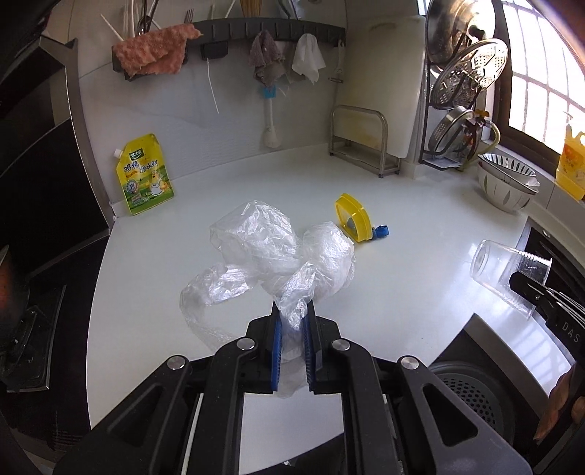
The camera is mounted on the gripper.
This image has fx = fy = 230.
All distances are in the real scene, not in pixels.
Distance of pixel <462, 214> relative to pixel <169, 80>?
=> 72.8 cm
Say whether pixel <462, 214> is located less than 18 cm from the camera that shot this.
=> No
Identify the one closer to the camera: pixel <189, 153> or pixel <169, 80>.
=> Pixel <169, 80>
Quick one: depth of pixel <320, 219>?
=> 38.3 cm
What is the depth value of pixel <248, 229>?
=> 11.2 cm
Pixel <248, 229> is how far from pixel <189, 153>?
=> 49.5 cm
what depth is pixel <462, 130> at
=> 39.1 cm
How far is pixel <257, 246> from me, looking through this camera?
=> 11.3 cm
